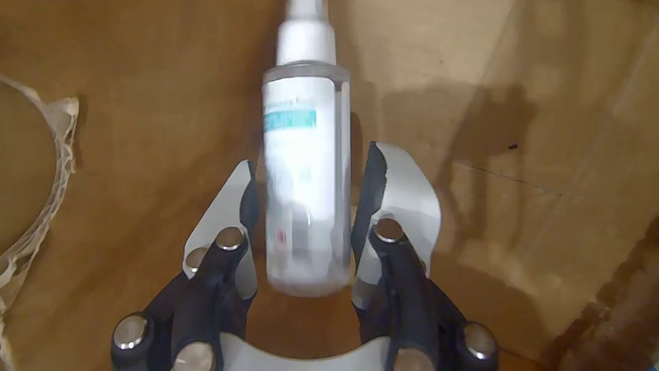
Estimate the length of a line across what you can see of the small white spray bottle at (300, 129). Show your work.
True span ≈ 3.2 cm
Edges: (263, 129), (350, 129)
Span in the image = 350 - 263 = 87 px
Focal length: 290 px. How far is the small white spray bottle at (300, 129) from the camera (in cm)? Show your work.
Distance = focal length * true span / span in the image = 290 * 3.2 / 87 = 10.7 cm
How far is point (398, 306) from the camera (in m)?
0.069
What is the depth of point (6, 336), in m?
0.075
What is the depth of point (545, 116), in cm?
13.9
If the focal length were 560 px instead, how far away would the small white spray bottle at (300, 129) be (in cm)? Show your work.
Distance = focal length * true span / span in the image = 560 * 3.2 / 87 = 20.6 cm
